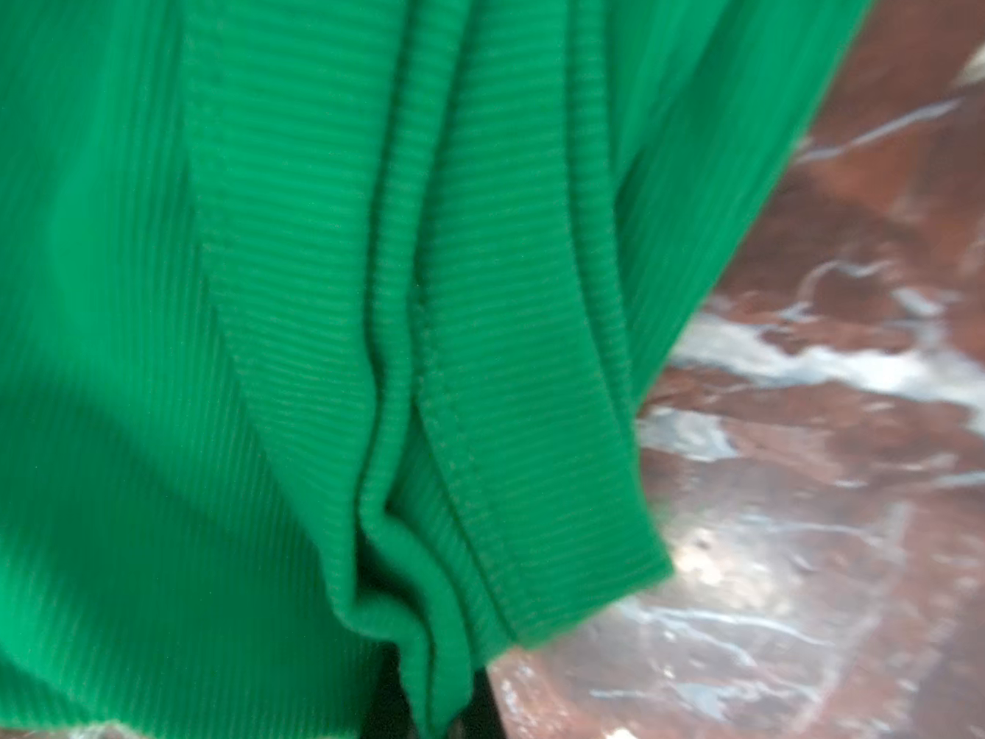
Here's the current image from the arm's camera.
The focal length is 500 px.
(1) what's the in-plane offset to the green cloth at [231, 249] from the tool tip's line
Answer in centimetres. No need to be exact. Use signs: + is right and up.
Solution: (-2, +7)
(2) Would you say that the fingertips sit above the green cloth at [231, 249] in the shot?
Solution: no
